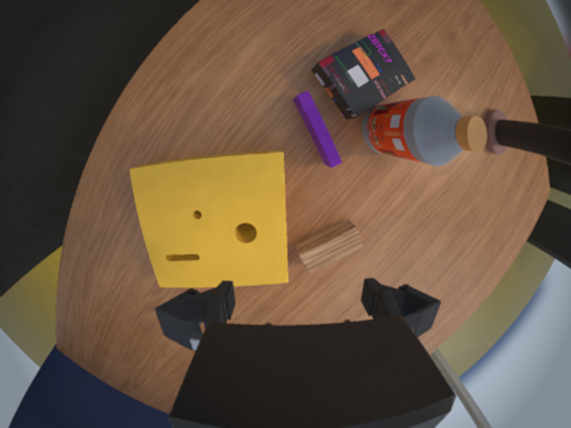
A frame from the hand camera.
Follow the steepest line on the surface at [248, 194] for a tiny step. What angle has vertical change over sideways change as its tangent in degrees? roughly 0°
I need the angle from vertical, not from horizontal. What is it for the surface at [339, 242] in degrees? roughly 89°
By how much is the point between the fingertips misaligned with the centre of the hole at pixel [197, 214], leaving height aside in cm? roughly 9.8 cm
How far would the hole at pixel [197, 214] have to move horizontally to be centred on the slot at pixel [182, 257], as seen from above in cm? roughly 6.3 cm
